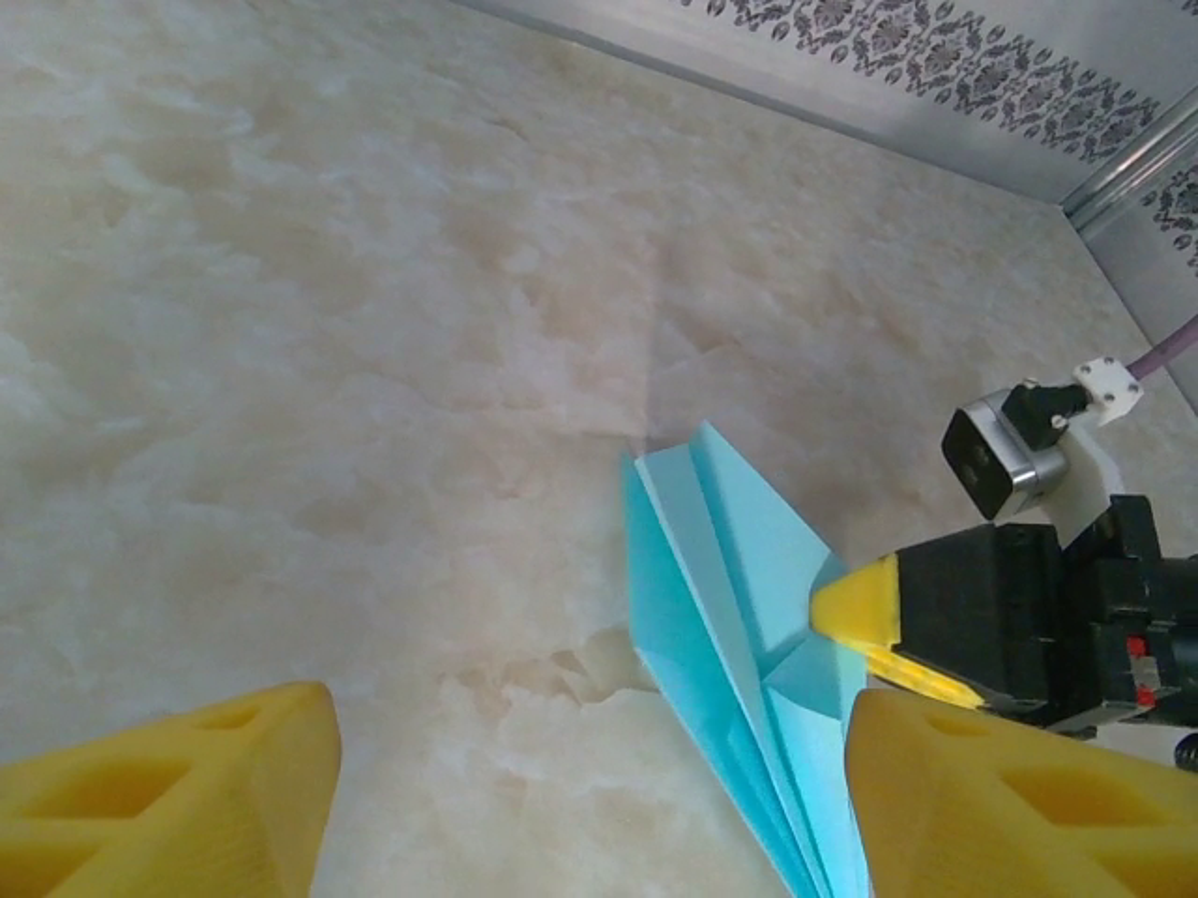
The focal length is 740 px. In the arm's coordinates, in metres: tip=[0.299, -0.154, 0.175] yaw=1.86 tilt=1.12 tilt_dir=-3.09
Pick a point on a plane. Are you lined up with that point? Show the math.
Plane: pixel (721, 599)
Going straight down, the gripper lands at: (351, 859)
Gap right in the picture ≈ 0.117 m
Gap up in the picture ≈ 0.092 m
Picture right, in the arm's axes = (cos(yaw), sin(yaw)) = (cos(1.86), sin(1.86)) = (-0.285, 0.958)
Picture up, in the arm's axes = (-sin(yaw), cos(yaw)) = (-0.958, -0.285)
Move = gap right × picture right + gap up × picture up = 0.117 × (-0.285, 0.958) + 0.092 × (-0.958, -0.285) = (-0.121, 0.086) m
Target = tip + move = (0.299, -0.154) + (-0.121, 0.086) = (0.178, -0.068) m
Length of the move = √((-0.121)² + 0.086²) = 0.148 m
Lined up (within 0.02 m)? 0.148 ≥ 0.02, so no
